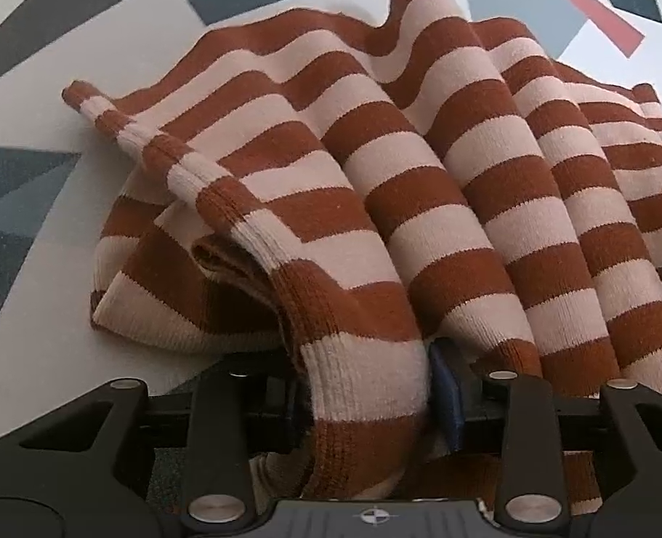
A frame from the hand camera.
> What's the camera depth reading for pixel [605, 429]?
Around 8.4 cm
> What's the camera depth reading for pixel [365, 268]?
Around 11.6 cm
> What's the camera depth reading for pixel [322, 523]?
Around 6.2 cm
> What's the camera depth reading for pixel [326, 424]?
Around 9.7 cm
